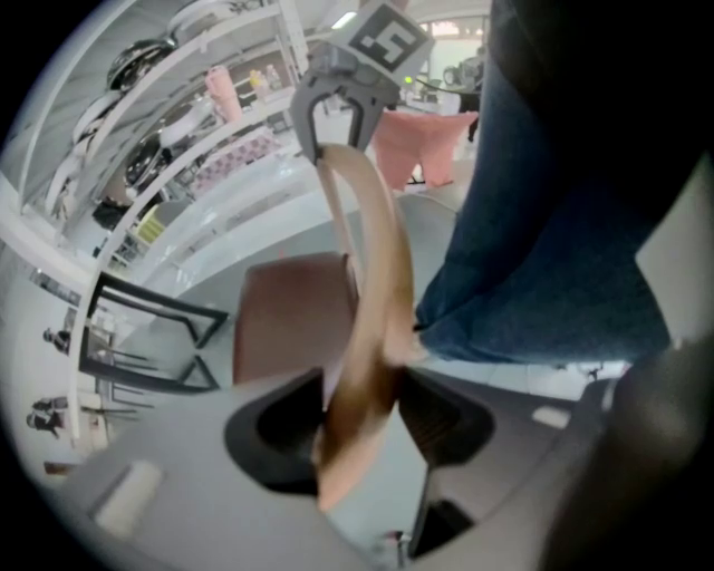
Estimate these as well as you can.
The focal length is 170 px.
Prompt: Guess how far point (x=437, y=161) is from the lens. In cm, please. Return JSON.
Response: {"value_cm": 94.0}

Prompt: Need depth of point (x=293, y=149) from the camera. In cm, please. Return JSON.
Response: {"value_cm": 93.9}

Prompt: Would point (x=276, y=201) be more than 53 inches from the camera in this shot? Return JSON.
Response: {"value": true}

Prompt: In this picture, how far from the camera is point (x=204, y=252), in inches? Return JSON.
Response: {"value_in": 53.7}

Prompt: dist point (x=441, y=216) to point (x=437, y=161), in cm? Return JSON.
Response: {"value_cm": 41.5}

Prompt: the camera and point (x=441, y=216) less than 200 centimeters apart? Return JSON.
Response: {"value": true}

